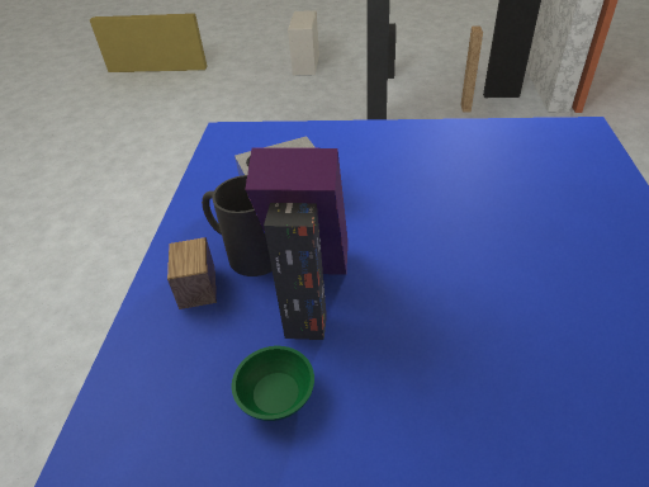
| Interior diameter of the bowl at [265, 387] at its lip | 3 inches |
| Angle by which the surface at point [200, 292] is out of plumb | 0 deg |
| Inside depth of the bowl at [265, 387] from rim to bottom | 1 inch |
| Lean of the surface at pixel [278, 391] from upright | 90 deg |
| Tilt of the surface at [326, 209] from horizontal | 68 deg |
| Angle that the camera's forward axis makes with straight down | 47 deg |
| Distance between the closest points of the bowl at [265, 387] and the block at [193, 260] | 4 inches |
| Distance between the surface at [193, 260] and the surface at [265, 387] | 7 inches |
